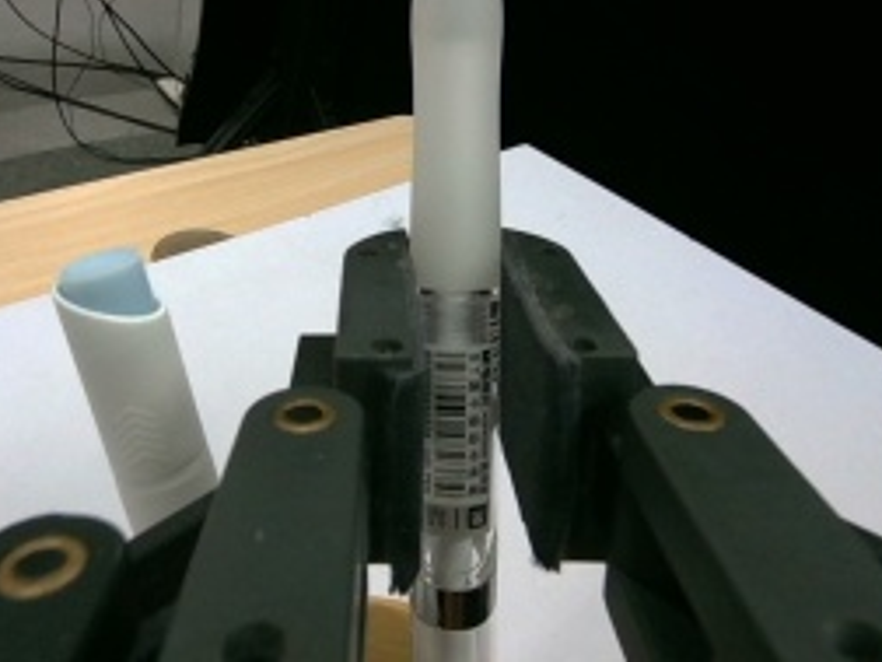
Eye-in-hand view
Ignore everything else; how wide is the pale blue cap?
1.0 cm
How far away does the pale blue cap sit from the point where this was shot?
9.3 cm
